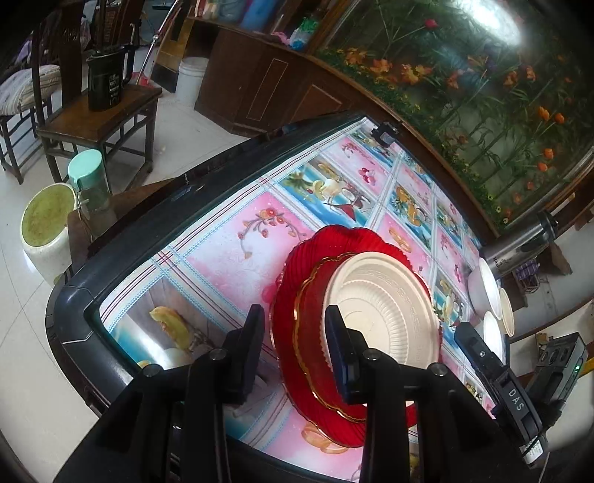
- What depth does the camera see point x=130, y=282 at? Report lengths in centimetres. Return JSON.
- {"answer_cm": 12.9}
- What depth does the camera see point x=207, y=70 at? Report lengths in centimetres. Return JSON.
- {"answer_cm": 107.1}
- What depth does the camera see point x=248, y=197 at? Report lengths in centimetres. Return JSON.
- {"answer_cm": 21.6}
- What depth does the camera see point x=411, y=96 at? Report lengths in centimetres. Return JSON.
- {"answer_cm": 92.7}
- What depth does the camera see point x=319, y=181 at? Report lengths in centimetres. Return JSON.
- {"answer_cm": 28.4}
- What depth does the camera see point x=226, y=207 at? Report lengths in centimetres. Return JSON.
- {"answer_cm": 19.9}
